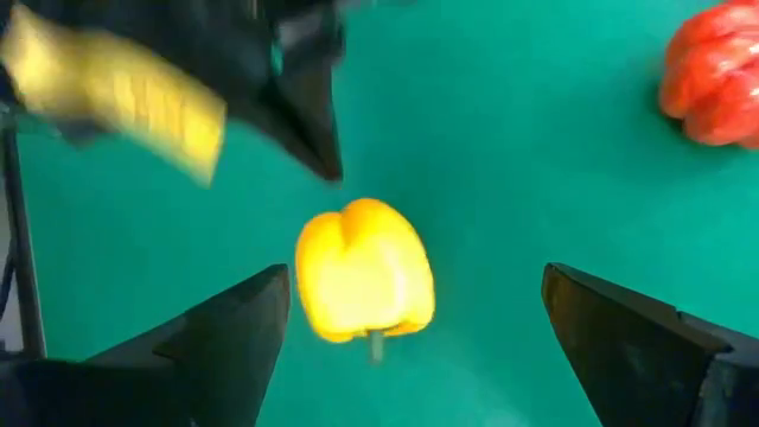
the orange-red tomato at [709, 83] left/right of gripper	right
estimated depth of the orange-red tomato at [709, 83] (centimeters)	19.3
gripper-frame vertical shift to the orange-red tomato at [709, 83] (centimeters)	up by 5.0
